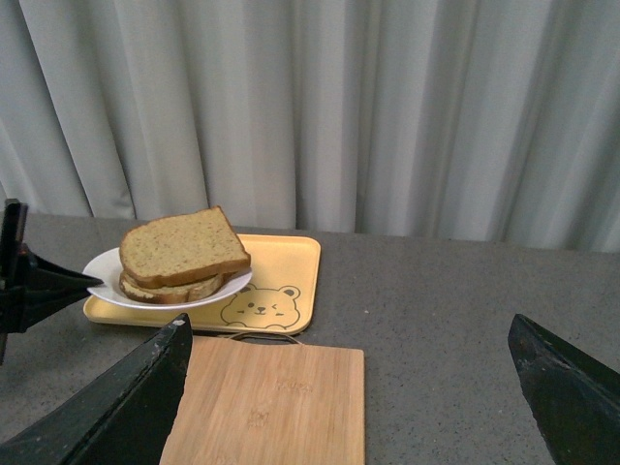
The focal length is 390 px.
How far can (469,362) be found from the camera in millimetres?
449

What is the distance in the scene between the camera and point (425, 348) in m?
0.469

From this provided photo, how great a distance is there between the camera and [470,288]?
572mm

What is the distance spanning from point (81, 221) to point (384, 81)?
623mm

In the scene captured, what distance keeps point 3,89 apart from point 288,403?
67.3cm

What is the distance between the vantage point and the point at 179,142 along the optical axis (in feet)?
2.103

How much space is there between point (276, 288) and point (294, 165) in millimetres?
236

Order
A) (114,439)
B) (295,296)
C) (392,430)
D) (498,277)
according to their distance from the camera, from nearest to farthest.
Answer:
(114,439) → (392,430) → (295,296) → (498,277)

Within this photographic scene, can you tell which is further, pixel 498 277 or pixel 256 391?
pixel 498 277

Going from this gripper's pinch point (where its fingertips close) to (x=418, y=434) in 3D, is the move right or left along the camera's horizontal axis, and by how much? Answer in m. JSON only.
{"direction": "right", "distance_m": 0.097}

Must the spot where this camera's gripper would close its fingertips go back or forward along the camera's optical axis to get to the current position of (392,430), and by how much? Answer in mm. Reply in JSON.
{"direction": "forward", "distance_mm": 275}

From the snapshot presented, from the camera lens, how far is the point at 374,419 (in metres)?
0.386

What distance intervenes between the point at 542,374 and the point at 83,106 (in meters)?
0.733

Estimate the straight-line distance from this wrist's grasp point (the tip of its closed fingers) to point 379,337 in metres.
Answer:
0.406

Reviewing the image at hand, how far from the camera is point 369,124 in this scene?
0.652 metres

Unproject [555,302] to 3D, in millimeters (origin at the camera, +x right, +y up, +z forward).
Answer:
(347, -93, 541)

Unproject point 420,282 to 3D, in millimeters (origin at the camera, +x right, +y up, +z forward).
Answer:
(167, -68, 585)

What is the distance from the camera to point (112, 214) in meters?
0.751

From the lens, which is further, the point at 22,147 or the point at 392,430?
the point at 22,147

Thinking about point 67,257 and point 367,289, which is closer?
point 367,289

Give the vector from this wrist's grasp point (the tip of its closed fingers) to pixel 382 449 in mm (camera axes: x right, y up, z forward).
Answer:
(59, -177, 259)

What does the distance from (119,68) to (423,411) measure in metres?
0.653

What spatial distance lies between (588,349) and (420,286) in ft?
0.709

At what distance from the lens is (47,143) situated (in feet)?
2.221

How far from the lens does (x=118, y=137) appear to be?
26.85 inches

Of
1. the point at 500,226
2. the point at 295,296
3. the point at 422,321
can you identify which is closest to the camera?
the point at 422,321

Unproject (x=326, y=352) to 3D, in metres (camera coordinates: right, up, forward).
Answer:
(0.019, -0.133, 0.446)
